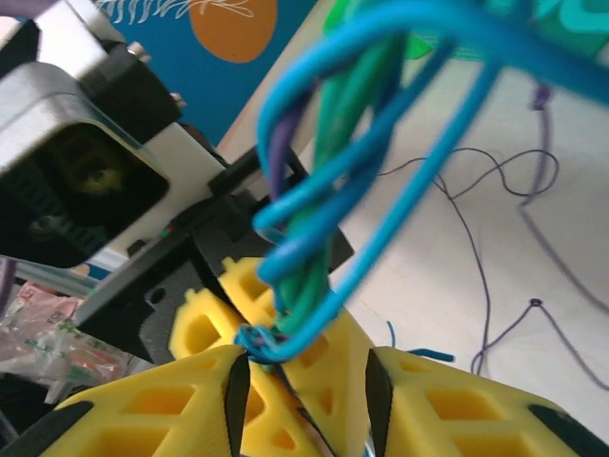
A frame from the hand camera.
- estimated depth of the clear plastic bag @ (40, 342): 829 mm.
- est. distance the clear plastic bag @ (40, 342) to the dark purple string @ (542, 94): 1021 mm.
